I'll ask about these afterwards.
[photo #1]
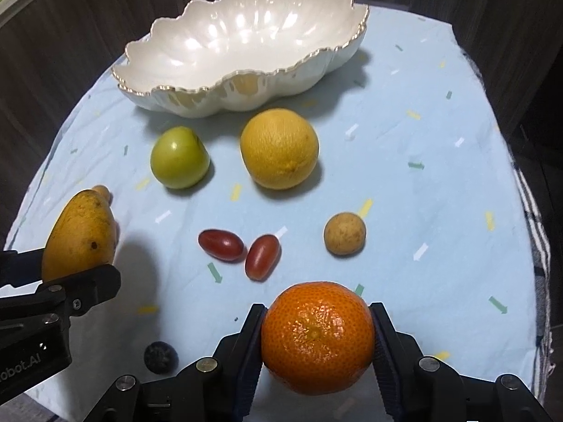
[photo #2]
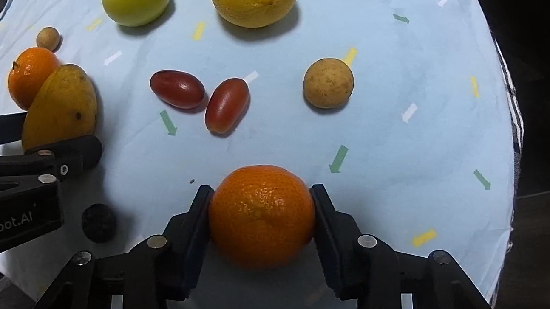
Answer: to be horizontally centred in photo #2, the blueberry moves right.
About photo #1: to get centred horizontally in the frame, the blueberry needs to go right.
